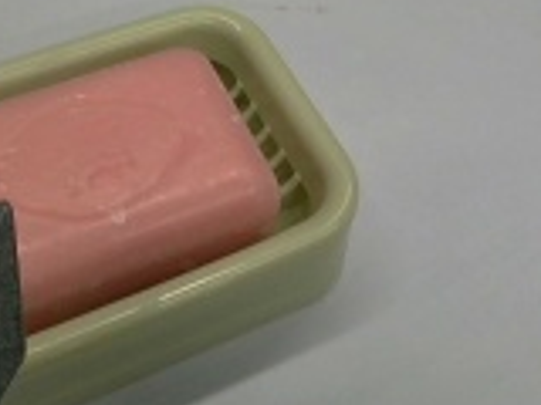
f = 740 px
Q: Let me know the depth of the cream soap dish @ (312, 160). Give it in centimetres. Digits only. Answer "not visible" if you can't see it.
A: 18.9
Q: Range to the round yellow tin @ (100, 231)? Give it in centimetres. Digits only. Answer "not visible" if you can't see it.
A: not visible
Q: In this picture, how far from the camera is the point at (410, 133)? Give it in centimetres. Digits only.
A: 23.5
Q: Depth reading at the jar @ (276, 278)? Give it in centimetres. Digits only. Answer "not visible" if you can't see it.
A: not visible
